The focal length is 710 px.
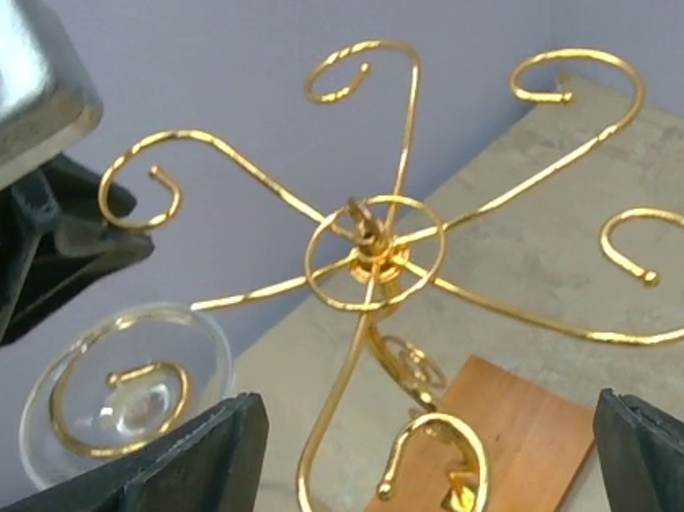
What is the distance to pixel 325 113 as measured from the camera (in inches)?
26.07

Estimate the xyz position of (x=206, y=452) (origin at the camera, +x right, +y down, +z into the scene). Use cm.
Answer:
(-2.0, 3.0, 11.2)

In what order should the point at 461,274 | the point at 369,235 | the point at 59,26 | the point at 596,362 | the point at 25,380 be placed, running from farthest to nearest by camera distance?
the point at 461,274
the point at 25,380
the point at 596,362
the point at 369,235
the point at 59,26

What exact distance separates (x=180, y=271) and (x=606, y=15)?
1.620 feet

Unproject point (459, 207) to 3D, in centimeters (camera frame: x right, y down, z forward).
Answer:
(12.2, -5.0, 72.4)

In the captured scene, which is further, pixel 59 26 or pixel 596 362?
pixel 596 362

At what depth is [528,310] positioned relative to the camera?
0.617 meters

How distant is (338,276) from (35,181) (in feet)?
1.655

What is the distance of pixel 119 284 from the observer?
626 millimetres

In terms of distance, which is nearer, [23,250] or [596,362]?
[23,250]

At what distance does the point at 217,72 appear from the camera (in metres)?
0.587

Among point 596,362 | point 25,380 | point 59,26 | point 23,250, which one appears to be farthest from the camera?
point 25,380

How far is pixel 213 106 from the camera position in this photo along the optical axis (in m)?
0.599

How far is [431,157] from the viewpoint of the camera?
0.765 m

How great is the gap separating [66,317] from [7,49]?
1.538ft

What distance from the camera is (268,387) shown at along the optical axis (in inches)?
26.10

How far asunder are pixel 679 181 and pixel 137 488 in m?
0.669

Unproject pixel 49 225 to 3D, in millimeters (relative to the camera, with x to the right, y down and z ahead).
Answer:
(-89, -9, 233)

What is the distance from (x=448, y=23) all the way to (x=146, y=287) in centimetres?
37.9

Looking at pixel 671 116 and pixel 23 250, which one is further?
pixel 671 116

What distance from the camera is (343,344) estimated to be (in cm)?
66.5

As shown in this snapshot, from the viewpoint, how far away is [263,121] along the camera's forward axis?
0.632 meters
